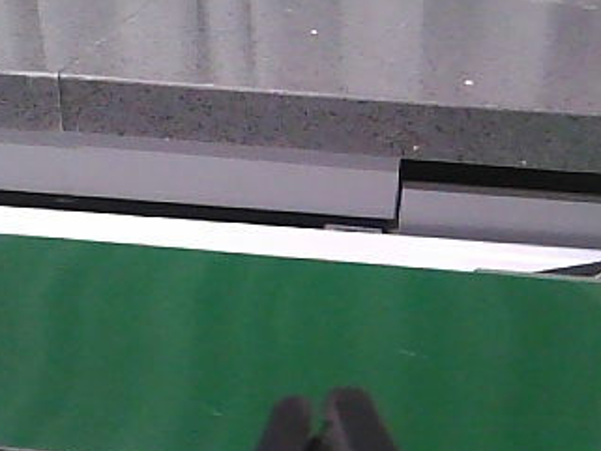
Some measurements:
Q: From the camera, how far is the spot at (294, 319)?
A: Its depth is about 38.1 centimeters.
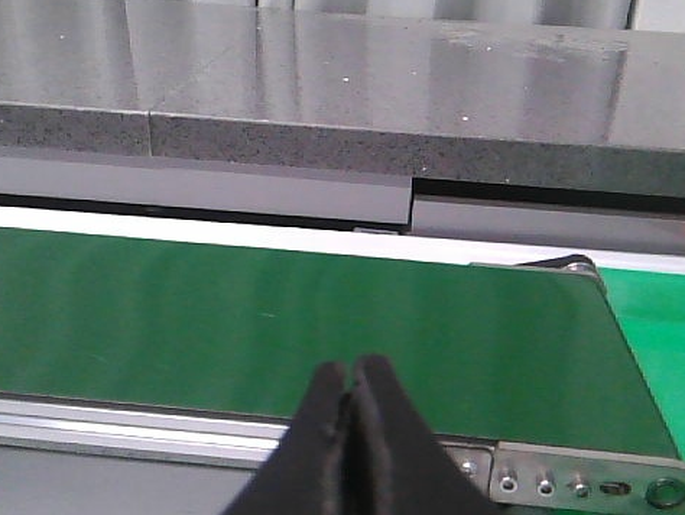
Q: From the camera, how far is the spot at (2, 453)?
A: Its depth is about 37.2 centimeters.
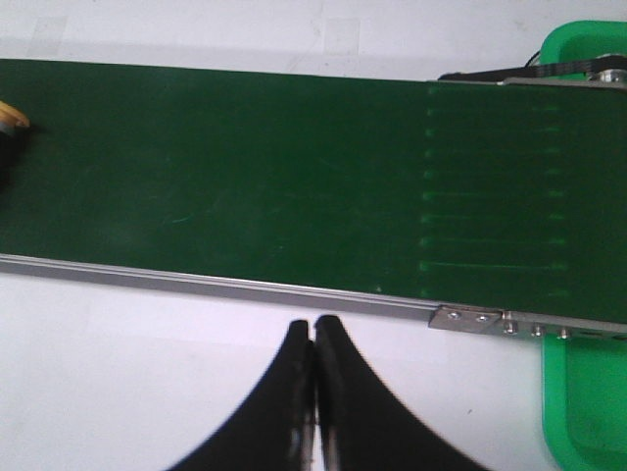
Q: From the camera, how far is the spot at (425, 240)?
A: Its depth is about 28.8 centimeters.
